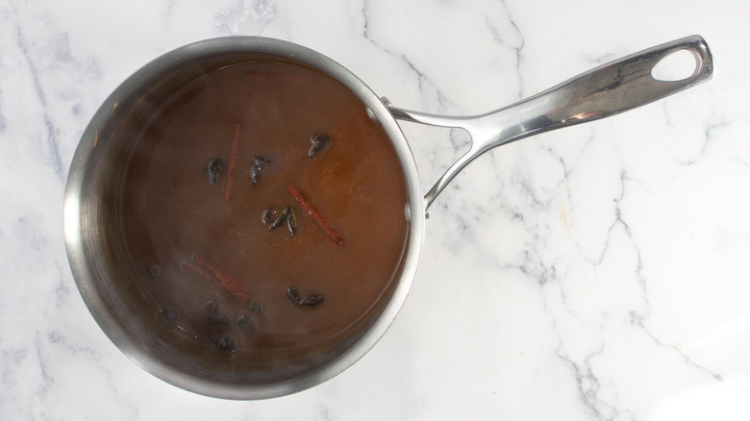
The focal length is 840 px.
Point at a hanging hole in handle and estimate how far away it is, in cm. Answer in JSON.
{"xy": [676, 66], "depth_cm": 49.8}
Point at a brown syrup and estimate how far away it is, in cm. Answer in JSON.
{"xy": [240, 215], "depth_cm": 43.4}
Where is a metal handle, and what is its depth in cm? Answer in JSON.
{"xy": [571, 102], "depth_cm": 42.3}
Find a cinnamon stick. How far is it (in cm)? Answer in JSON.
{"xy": [217, 278], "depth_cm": 43.8}
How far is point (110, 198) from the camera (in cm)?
43.2
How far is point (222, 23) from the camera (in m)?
0.491
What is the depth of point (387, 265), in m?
0.430
